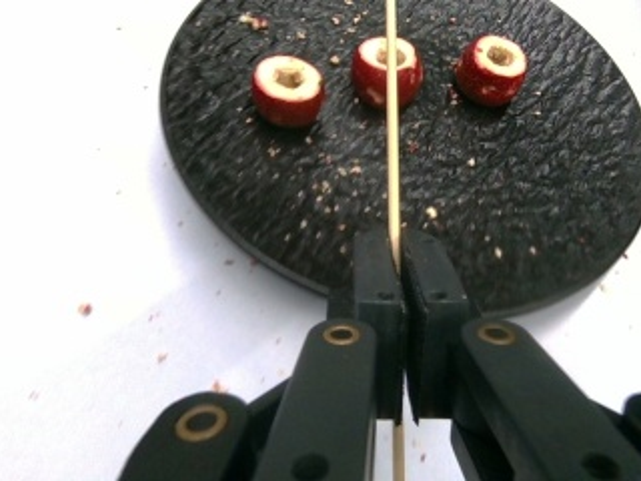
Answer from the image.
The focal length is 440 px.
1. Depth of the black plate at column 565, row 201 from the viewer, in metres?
0.171
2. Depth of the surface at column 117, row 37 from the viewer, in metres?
0.216
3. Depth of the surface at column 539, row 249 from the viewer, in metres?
0.157
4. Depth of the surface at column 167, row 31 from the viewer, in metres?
0.221
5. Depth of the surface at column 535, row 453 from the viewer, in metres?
0.043
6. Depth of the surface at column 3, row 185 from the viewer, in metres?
0.174
